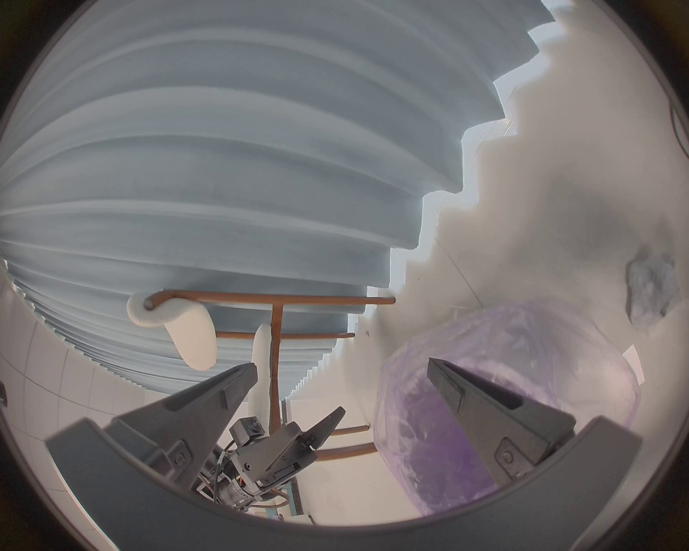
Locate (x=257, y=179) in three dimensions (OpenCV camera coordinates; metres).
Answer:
(-0.174, -0.191, 0.330)

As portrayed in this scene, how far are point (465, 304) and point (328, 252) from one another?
0.39 m

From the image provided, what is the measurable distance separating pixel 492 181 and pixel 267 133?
1.625ft

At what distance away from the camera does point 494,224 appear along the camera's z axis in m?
0.33

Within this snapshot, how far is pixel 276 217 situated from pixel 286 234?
0.450 ft

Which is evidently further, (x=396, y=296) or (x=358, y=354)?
(x=358, y=354)

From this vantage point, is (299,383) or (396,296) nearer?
(396,296)

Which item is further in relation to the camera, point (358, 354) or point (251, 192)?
point (358, 354)

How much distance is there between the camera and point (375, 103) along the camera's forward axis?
267 millimetres

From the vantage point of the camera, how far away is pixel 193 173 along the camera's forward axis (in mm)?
276

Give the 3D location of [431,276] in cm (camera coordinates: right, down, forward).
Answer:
(24.7, 0.4, 49.9)

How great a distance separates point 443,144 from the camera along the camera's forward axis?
0.34 metres

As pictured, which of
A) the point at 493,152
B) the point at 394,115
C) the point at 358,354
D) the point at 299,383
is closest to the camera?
the point at 394,115

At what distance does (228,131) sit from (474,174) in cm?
56.4

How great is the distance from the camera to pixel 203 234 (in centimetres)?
40.7

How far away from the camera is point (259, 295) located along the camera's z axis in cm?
47.2

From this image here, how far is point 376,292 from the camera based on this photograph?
66.5cm

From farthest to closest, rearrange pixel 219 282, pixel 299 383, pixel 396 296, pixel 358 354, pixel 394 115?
1. pixel 299 383
2. pixel 358 354
3. pixel 396 296
4. pixel 219 282
5. pixel 394 115

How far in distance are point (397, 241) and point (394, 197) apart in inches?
4.54

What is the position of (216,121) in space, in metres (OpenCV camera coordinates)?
(-0.234, -0.282, 0.237)

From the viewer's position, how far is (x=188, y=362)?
21.56 inches

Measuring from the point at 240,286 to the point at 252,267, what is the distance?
0.11 metres

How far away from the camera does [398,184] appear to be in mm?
440
